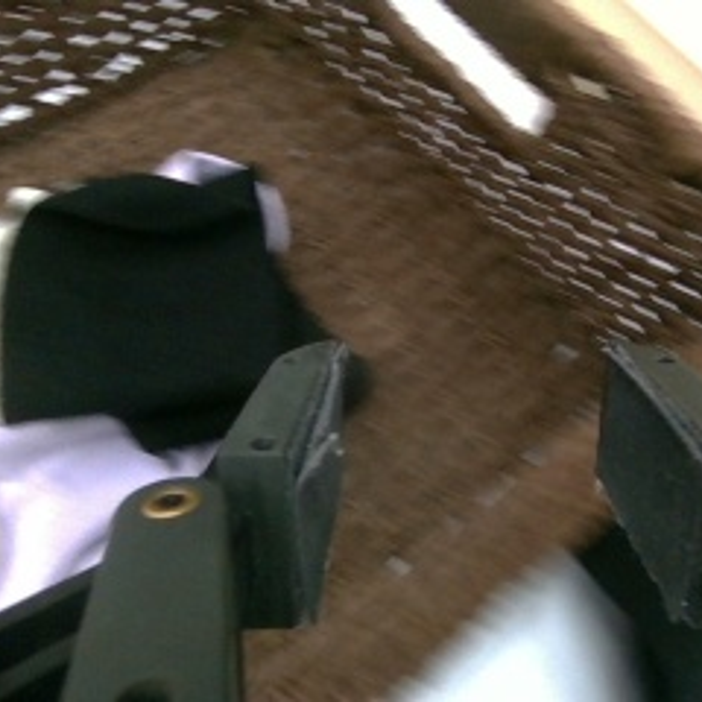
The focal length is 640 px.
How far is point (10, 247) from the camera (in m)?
0.185
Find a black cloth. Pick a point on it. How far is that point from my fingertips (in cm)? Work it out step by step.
Where the fingertips would meet: at (467, 392), depth ~ 11.4 cm
Black cloth: at (150, 314), depth ~ 19.3 cm
Forward = object depth - fingertip depth = 19.3 - 11.4 = 7.9 cm
Right of the fingertips ~ -9.0 cm
Down from the fingertips ~ -1.9 cm
Straight-line distance = sqrt(forward**2 + right**2 + down**2) = sqrt(7.9**2 + (-9.0)**2 + (-1.9)**2) = 12.1 cm
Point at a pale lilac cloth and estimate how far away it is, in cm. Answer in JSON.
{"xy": [48, 475], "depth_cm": 20.6}
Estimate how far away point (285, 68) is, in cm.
29.6
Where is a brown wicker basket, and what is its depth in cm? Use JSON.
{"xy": [501, 244], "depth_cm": 26.9}
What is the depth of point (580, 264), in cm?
23.1
